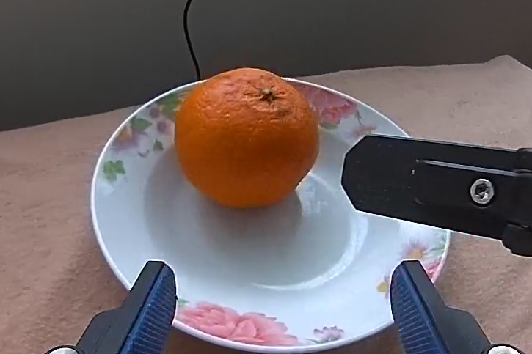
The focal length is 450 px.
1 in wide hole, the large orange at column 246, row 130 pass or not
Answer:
No
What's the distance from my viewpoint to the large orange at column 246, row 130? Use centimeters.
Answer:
Maybe 20.8 cm.
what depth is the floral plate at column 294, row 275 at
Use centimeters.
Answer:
Roughly 21.3 cm.
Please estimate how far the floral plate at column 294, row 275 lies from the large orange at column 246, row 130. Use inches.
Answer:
~2.9 in
